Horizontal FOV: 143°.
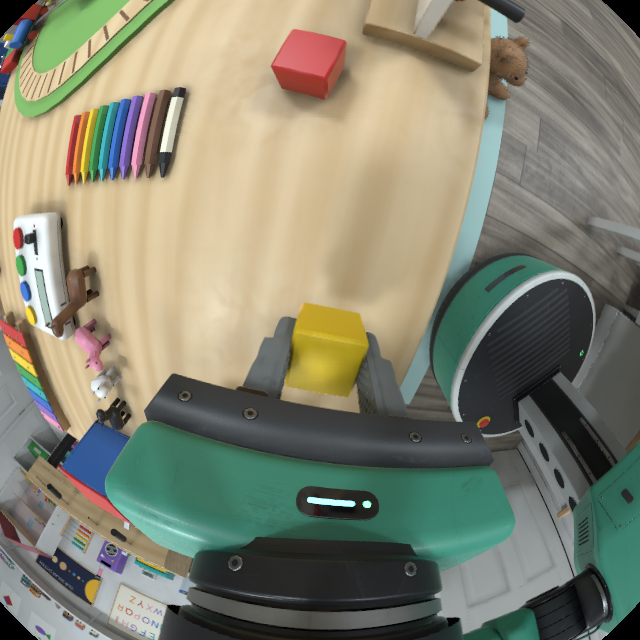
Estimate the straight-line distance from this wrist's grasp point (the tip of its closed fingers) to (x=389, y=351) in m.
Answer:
0.100

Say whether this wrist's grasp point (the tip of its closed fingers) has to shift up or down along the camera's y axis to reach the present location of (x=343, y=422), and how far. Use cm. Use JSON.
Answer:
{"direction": "down", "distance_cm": 1.9}

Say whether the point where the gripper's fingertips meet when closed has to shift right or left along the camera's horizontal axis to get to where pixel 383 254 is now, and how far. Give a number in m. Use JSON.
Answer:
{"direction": "right", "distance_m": 0.048}

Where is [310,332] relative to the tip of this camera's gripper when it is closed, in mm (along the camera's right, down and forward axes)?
(-9, -5, -35)

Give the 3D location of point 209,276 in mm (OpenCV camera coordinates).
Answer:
(-99, -39, 214)

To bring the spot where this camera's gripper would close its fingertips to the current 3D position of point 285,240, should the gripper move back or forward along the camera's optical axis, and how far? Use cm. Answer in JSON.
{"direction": "forward", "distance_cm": 3.4}

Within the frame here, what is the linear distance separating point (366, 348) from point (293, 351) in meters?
0.038

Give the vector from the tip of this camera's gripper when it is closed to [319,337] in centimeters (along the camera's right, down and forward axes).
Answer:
(-0.4, -0.3, -3.5)

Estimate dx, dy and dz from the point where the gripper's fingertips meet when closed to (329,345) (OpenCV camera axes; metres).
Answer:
(0.001, 0.002, -0.033)

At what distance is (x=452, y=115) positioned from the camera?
0.469 ft

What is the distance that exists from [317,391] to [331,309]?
2.01 inches

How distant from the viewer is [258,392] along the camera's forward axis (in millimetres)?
89

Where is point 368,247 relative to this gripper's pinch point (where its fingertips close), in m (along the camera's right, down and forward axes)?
(0.035, -0.070, 0.034)

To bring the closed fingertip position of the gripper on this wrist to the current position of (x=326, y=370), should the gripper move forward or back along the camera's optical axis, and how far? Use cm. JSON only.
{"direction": "back", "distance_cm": 2.6}

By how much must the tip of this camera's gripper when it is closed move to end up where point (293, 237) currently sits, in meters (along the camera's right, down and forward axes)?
(-0.025, -0.077, 0.033)

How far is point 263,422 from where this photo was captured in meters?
0.066

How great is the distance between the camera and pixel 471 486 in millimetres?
53

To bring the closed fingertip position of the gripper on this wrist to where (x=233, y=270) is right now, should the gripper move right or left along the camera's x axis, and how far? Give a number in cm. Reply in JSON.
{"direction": "left", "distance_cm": 7.9}

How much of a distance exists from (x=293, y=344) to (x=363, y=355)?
3.7 centimetres

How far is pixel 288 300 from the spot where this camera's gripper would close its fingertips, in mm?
71
